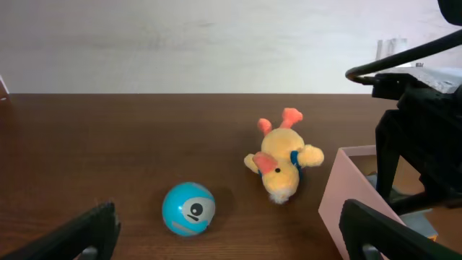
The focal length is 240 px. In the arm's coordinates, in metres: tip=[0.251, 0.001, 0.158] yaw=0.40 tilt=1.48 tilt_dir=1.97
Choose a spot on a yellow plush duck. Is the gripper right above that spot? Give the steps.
Yellow plush duck: at (278, 162)
Spot straight below the gripper: below the image
Error right in the image ≈ 0.065 m
Error up in the image ≈ 0.181 m
Image right, in the arm's axes = (cos(yaw), sin(yaw)) = (cos(0.40), sin(0.40)) = (0.921, 0.389)
Image up, in the arm's axes = (-sin(yaw), cos(yaw)) = (-0.389, 0.921)
Move = error right × image right + error up × image up = 0.065 × (0.921, 0.389) + 0.181 × (-0.389, 0.921) = (-0.011, 0.192) m
New position = tip + move = (0.251, 0.001) + (-0.011, 0.192) = (0.240, 0.193) m
Length of the move = √((-0.011)² + 0.192²) = 0.192 m
Lined up (within 0.02 m)? 0.192 ≥ 0.02, so no
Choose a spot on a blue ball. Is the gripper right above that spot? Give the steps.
Blue ball: at (188, 206)
Spot straight below the gripper: below the image
Error right in the image ≈ -0.041 m
Error up in the image ≈ 0.101 m
Image right, in the arm's axes = (cos(yaw), sin(yaw)) = (cos(0.40), sin(0.40)) = (0.921, 0.389)
Image up, in the arm's axes = (-sin(yaw), cos(yaw)) = (-0.389, 0.921)
Move = error right × image right + error up × image up = -0.041 × (0.921, 0.389) + 0.101 × (-0.389, 0.921) = (-0.077, 0.077) m
New position = tip + move = (0.251, 0.001) + (-0.077, 0.077) = (0.174, 0.078) m
Length of the move = √((-0.077)² + 0.077²) = 0.109 m
Lined up (within 0.02 m)? 0.109 ≥ 0.02, so no
